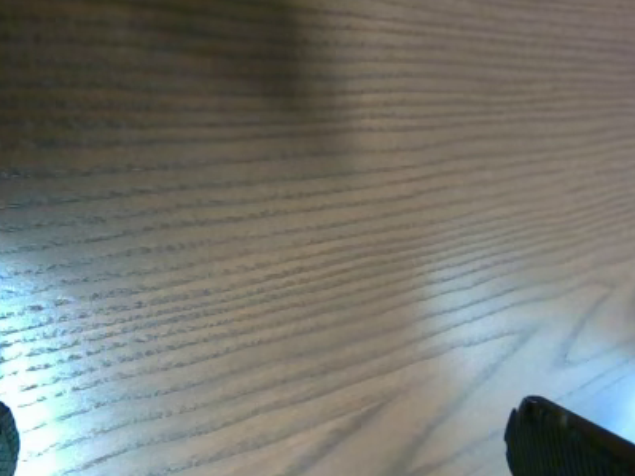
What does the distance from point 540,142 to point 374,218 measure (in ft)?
0.305

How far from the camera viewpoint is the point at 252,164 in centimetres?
12.5

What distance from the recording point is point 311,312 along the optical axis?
0.513ft

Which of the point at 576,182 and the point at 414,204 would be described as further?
the point at 576,182

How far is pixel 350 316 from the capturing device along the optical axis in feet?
0.558

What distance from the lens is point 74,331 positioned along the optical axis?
0.107 metres

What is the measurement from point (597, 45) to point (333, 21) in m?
0.143

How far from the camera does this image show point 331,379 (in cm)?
17.4

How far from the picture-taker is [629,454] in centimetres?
7.3

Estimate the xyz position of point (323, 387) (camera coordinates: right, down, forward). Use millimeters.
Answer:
(2, 50, 173)

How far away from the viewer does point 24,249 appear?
0.095 metres

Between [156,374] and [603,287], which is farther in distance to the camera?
[603,287]

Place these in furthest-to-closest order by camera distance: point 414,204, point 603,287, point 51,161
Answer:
point 603,287, point 414,204, point 51,161

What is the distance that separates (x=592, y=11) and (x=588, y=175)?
77 mm

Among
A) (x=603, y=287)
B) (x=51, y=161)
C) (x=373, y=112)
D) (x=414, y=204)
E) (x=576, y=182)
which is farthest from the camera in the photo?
(x=603, y=287)

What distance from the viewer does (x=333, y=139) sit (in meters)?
0.140

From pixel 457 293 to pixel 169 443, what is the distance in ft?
0.412

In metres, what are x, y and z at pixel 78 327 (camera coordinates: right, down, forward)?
(-0.052, 0.019, 0.107)

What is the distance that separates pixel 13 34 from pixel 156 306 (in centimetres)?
6.4

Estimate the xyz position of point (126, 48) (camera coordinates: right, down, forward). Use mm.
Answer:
(-37, -37, 96)

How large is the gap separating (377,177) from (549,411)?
0.280 ft

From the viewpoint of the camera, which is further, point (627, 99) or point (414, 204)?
point (627, 99)

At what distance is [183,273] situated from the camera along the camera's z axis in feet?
0.399
